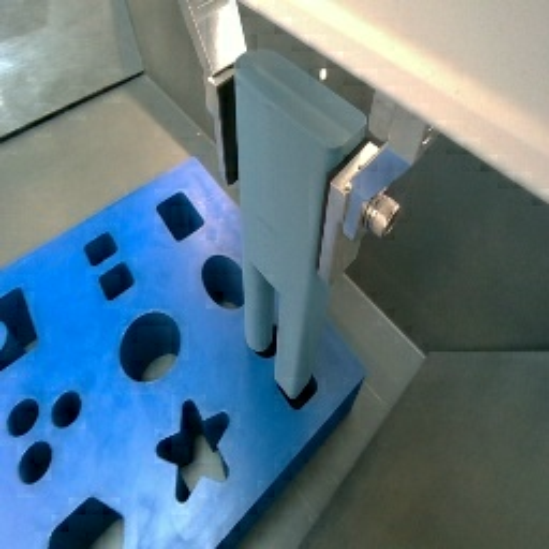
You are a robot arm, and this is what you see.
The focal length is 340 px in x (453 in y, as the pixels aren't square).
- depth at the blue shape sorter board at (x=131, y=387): 22.2cm.
